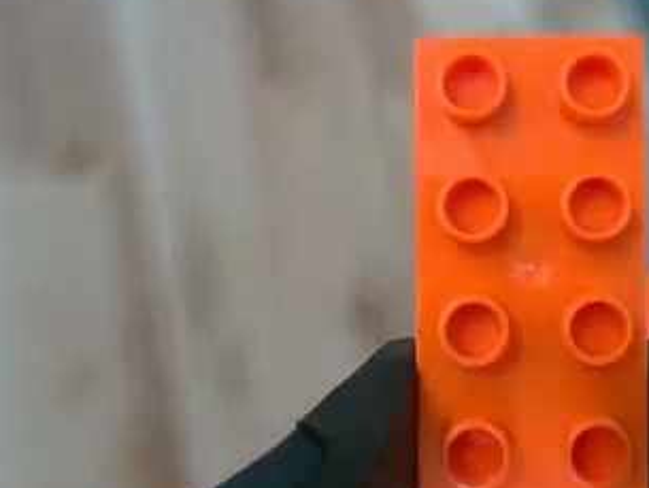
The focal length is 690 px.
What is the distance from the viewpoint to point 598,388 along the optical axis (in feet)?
0.27

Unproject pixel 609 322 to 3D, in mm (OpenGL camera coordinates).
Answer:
(36, -10, -84)

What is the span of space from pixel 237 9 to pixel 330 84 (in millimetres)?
40

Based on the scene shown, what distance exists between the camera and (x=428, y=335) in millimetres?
88

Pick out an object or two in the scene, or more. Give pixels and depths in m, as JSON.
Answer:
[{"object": "orange two-by-four studded block", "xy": [535, 252], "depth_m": 0.086}]

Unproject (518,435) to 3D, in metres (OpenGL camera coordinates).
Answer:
(0.024, -0.024, -0.084)

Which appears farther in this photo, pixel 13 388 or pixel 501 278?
pixel 13 388

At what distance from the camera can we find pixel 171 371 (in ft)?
0.60

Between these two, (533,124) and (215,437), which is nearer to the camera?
(533,124)

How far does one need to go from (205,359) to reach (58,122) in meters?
0.07

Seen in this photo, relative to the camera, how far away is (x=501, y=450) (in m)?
0.08

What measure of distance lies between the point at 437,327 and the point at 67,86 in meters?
0.16

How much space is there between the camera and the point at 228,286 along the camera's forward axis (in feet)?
0.66

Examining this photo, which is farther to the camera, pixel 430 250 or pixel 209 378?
pixel 209 378

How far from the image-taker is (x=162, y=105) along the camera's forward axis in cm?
22.0

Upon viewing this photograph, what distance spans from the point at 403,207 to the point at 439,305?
0.527ft

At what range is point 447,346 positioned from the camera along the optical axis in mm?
85

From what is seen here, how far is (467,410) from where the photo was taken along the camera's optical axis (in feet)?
0.28
